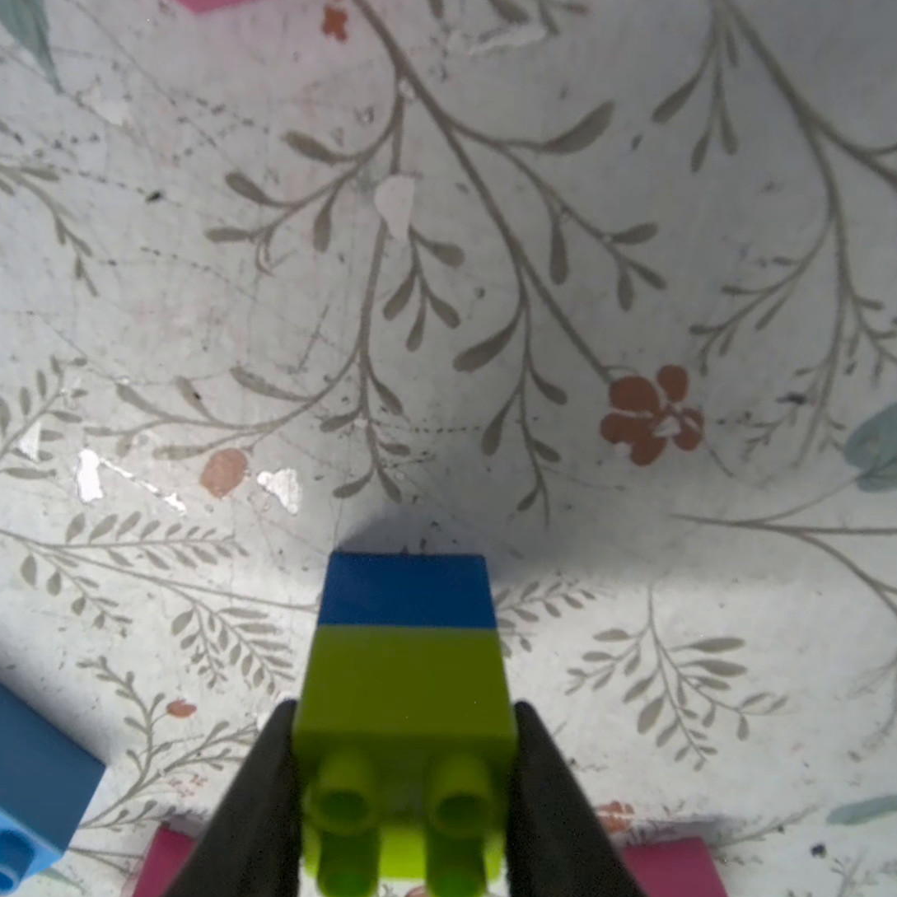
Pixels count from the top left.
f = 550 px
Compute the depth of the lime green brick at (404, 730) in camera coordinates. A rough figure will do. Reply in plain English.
The depth of the lime green brick at (404, 730) is 0.08 m.
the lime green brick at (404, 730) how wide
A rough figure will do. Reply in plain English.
The lime green brick at (404, 730) has a width of 0.03 m.
